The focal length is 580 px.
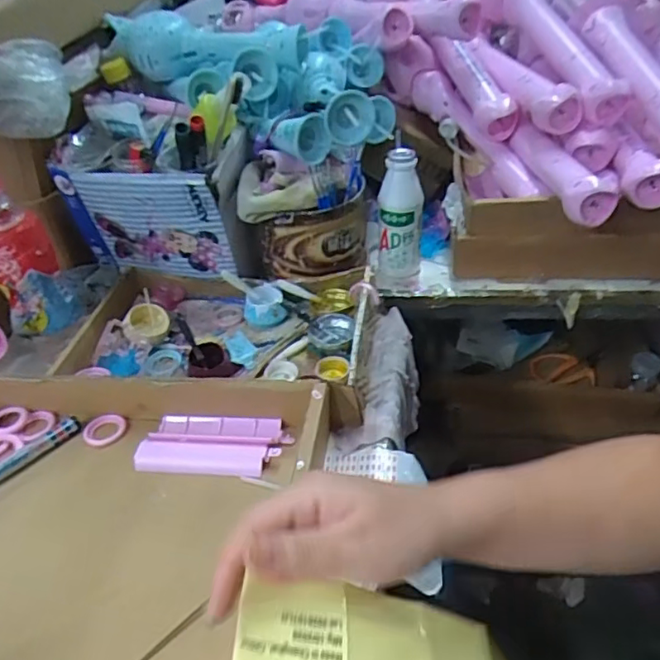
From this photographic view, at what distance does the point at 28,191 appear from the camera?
1.987ft

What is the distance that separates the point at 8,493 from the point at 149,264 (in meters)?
0.29

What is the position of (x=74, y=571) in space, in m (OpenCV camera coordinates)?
(-0.188, 0.177, 0.424)

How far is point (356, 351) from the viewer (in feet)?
1.73

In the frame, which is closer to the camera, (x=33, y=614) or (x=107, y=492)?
(x=33, y=614)

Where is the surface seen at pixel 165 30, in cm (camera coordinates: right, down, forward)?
(-17.8, -32.6, 63.1)

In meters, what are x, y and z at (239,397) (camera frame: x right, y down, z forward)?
(-0.080, 0.059, 0.509)

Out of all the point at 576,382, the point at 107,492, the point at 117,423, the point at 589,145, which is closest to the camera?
the point at 107,492

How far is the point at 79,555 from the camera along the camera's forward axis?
434mm

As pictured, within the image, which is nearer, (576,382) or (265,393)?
(265,393)

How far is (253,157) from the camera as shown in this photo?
62.5 cm

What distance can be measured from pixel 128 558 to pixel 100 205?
0.36 metres

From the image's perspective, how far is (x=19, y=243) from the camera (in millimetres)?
529

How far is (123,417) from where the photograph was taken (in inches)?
21.35

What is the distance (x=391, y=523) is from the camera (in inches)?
10.83

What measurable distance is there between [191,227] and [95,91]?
181 mm

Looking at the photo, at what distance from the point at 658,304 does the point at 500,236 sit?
0.19m

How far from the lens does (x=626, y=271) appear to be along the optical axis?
26.04 inches

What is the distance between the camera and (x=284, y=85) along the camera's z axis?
0.68 m

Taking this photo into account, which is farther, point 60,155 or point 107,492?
point 60,155

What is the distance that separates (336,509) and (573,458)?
171mm

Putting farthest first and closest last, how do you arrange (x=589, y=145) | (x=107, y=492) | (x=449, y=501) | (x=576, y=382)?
(x=576, y=382) > (x=589, y=145) > (x=107, y=492) > (x=449, y=501)

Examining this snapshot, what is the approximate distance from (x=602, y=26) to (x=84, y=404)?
2.355 ft
